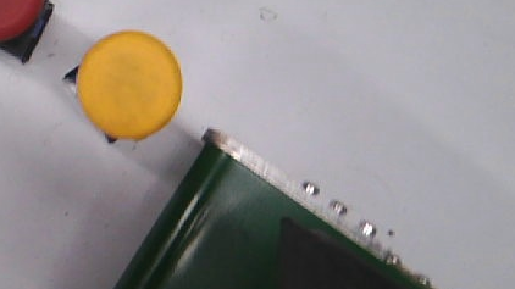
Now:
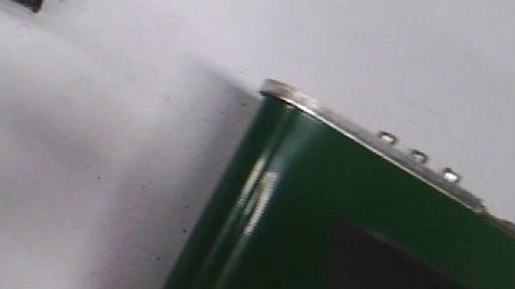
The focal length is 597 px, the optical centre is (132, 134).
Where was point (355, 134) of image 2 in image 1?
[280, 183]
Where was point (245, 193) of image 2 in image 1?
[180, 226]
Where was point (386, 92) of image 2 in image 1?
[335, 158]
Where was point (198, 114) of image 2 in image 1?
[162, 163]
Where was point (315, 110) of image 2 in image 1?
[245, 157]
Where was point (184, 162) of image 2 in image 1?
[147, 206]
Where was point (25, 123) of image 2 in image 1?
[6, 159]
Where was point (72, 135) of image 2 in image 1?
[47, 174]
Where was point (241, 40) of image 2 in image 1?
[204, 102]
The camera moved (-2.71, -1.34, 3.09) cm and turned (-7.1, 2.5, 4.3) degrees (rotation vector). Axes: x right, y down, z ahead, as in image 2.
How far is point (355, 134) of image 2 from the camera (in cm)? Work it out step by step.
Match in image 1: (280, 183)
Lens distortion: small
With the camera's turn undone = (280, 183) rotated by (7.1, -2.5, -4.3) degrees = (253, 99)
Parallax in x = 253 − 355 = -102 px
Pixels from centre = 253 − 132 = 121 px
Depth = (focal length × move right − pixels from centre × move ahead) / parallax = (597 × (-2.71) − 121 × 3.09) / (-102) = (-1617.87 − 373.89) / (-102) = -1991.76 / (-102) = 19.5 cm
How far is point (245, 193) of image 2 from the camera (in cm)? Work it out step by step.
Match in image 1: (180, 226)
Lens distortion: small
With the camera's turn undone = (180, 226) rotated by (7.1, -2.5, -4.3) degrees = (157, 148)
Parallax in x = 157 − 245 = -88 px
Pixels from centre = 157 − 132 = 25 px
Depth = (focal length × move right − pixels from centre × move ahead) / parallax = (597 × (-2.71) − 25 × 3.09) / (-88) = (-1617.87 − 77.25) / (-88) = -1695.12 / (-88) = 19.3 cm
